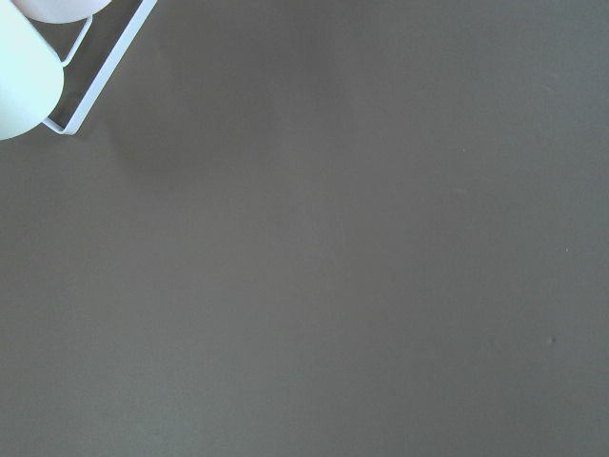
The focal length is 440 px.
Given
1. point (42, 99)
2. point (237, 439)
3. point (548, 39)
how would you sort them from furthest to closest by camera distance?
point (237, 439)
point (548, 39)
point (42, 99)

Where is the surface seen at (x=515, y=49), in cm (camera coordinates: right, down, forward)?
(14.7, -12.7, 30.9)

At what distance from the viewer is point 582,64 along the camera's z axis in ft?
1.010

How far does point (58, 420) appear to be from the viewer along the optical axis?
1.220 feet

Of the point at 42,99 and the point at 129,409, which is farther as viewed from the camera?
the point at 129,409

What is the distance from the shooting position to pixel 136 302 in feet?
1.156

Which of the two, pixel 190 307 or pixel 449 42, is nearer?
pixel 449 42

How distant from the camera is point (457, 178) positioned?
324 mm

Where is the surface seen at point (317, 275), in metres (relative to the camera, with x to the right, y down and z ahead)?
(0.009, 0.034, 0.341)

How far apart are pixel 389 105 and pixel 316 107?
53mm

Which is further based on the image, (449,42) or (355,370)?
(355,370)

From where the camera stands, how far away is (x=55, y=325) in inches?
14.15

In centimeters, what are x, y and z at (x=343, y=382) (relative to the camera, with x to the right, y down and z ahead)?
(3.1, 12.0, 35.2)

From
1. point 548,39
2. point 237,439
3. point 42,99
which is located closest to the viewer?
point 42,99

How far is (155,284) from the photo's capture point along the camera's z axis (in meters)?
0.349

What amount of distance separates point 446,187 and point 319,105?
0.111 metres

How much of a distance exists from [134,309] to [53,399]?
109 millimetres

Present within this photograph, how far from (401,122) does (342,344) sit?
6.87 inches

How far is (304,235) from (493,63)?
0.182 meters

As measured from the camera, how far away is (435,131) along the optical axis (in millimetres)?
320

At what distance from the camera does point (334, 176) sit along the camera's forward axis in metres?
0.329

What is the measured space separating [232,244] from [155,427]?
6.70 inches

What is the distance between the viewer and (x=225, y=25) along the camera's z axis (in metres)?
0.317
